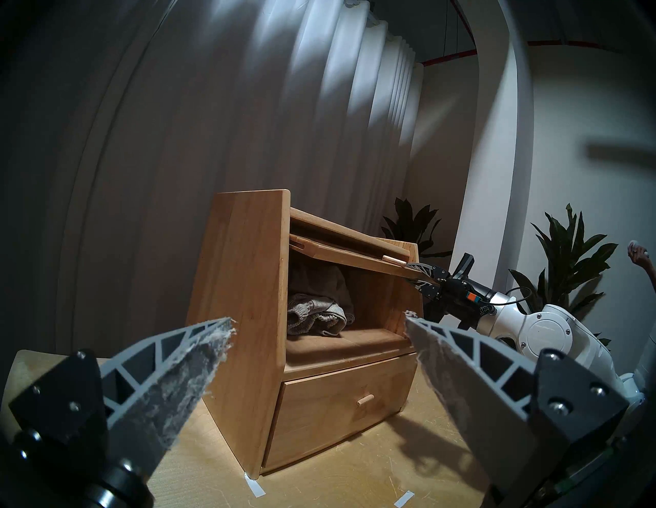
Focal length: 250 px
Estimate the camera's range to the spot at column 550, row 210.
51.4 inches
How far is the spot at column 308, row 27 from me, looking through this camera?
49.1 inches
the depth at the spot at column 227, row 126?
40.3 inches
Need depth of the spot at column 423, row 188 from the camera.
76.2 inches
Looking at this photo, what's the depth of the spot at column 99, row 179?
28.9 inches
How far is the spot at column 134, row 283 from me, looking through this camera?
33.7 inches
Report the depth value at the spot at column 331, row 467.
13.4 inches
